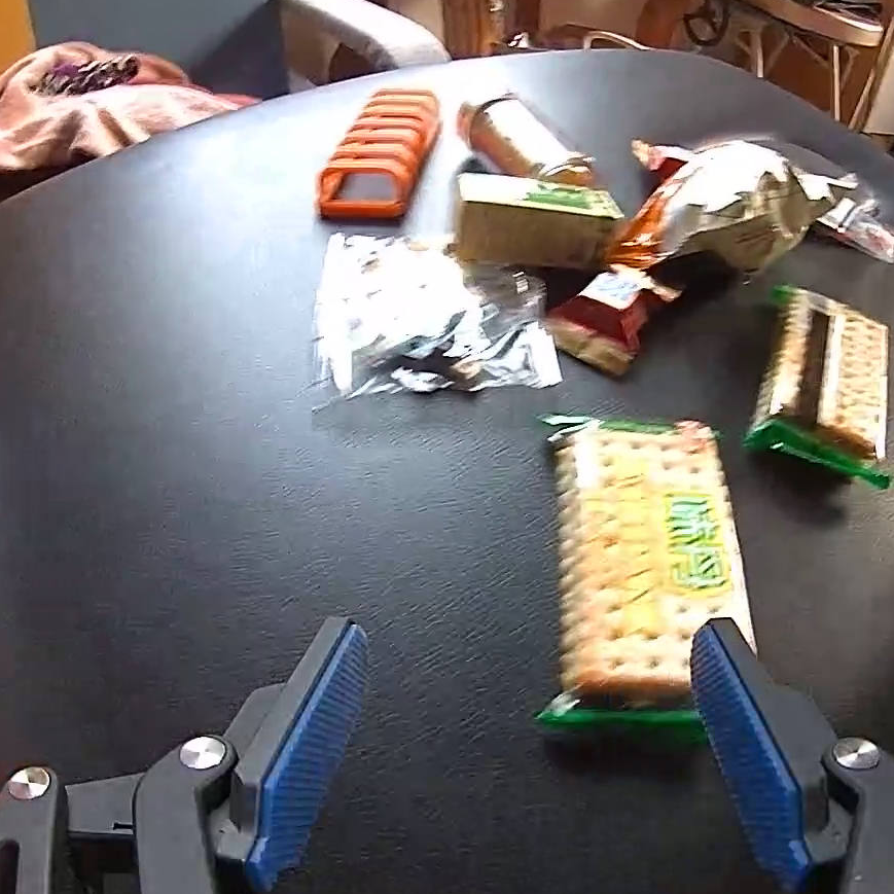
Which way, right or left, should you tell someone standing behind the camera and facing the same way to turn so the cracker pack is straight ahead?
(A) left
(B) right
B
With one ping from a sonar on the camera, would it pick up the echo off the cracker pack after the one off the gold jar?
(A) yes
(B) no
B
